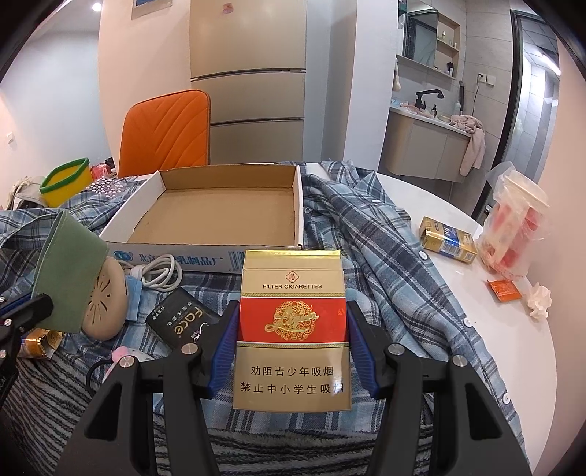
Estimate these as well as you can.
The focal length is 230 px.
### Give me the range from the camera to the gold pack at (447, 245). Tell me briefly.
Looks like 0.246 m.

### Which sits further from the lens, point (193, 309) or point (381, 147)? Answer in a sentence.
Point (381, 147) is farther.

### How much extra depth does point (136, 148) have over point (208, 237)? Tell me briefly.
About 0.223 m.

### How far from the camera would you say the box at (220, 253) is? Tell me briefly.
Around 0.198 m.

### What is the distance between the camera and point (104, 271)? Tell me briefly.
Close to 0.146 m.

### Tell me how far into the scene point (430, 404) sits, measured from the camera. Answer in a sentence.
Its depth is about 0.114 m.

